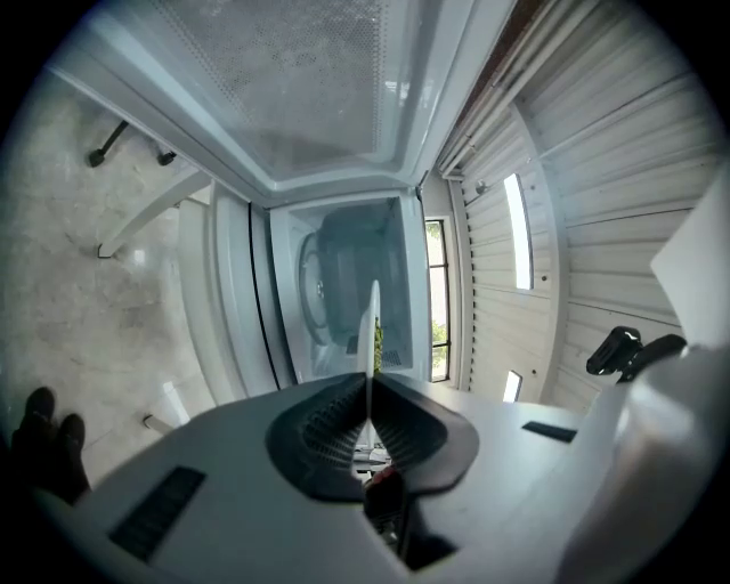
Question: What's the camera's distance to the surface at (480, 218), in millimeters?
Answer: About 2483mm

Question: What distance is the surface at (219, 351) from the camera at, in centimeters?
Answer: About 17.7cm

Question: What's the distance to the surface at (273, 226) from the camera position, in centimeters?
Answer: About 24.8cm

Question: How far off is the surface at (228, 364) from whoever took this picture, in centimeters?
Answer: About 18.6cm

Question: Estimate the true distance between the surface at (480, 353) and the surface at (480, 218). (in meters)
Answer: About 2.356m

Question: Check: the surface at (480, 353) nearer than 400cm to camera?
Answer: Yep

